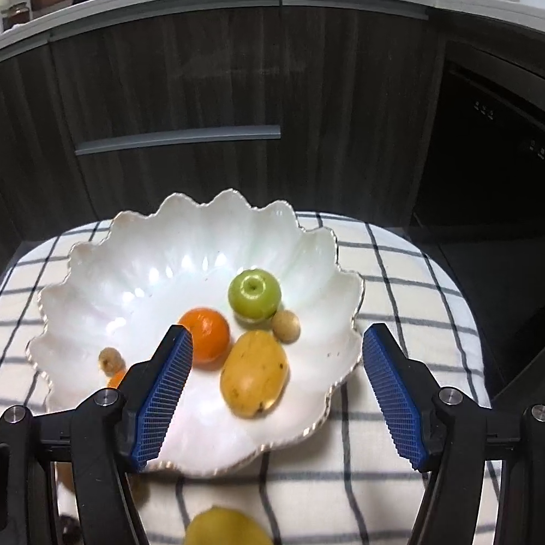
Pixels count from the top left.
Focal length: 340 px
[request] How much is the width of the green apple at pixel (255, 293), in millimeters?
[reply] 46 millimeters
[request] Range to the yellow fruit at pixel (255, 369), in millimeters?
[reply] 234 millimeters
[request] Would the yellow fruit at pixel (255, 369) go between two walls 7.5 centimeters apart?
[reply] yep
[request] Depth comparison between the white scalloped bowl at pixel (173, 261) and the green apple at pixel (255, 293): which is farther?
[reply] the white scalloped bowl
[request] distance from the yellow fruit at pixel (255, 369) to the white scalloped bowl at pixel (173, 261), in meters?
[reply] 0.171 meters
